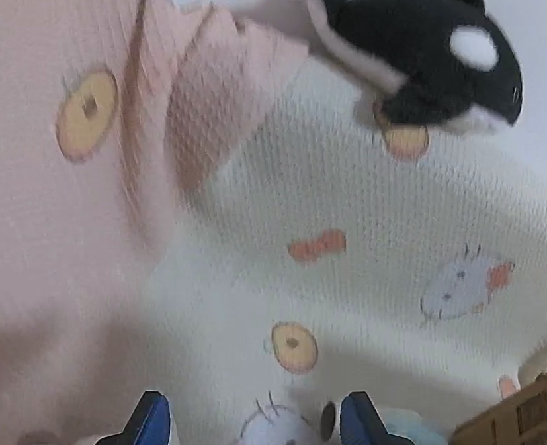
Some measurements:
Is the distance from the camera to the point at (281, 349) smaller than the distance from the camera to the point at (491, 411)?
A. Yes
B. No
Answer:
B
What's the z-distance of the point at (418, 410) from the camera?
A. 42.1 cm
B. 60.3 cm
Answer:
A
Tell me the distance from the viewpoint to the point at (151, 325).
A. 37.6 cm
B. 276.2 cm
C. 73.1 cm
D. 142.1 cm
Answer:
A
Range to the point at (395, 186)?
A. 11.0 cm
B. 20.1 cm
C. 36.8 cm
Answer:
C
